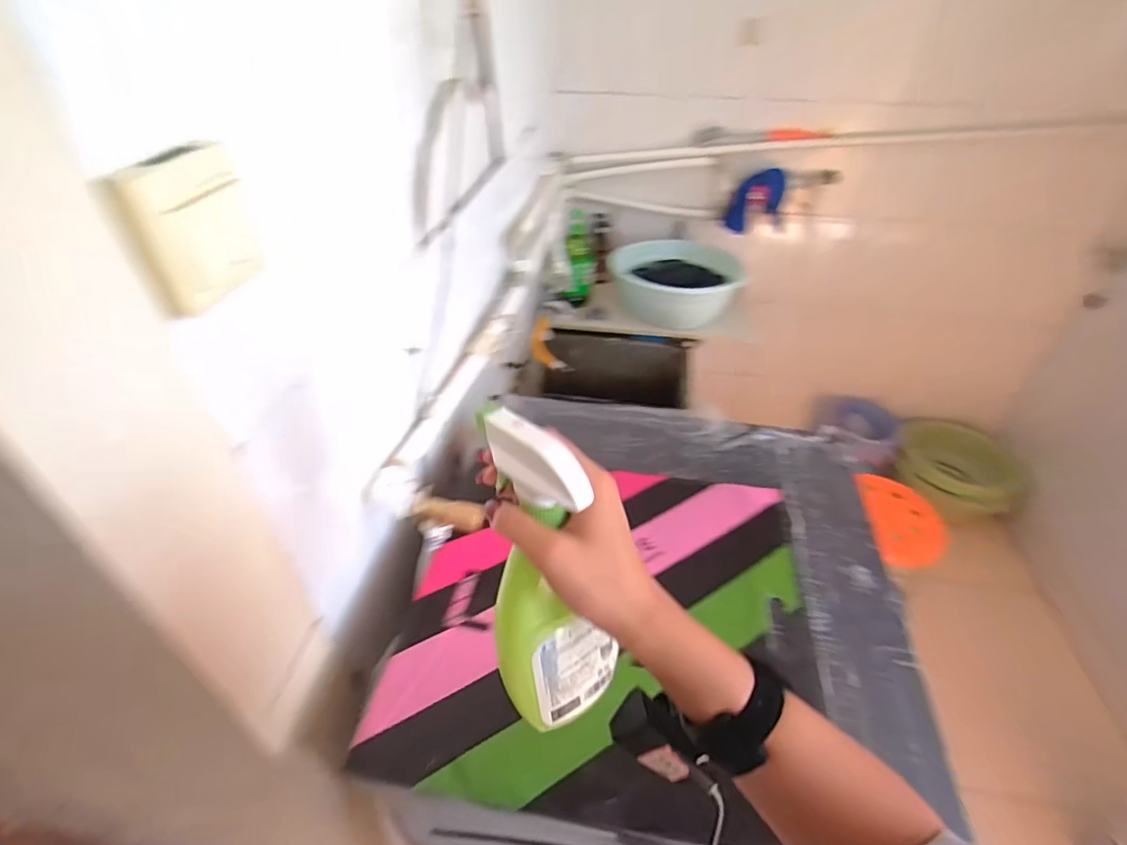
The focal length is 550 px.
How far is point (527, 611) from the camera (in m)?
0.322
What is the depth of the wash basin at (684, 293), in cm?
158.9
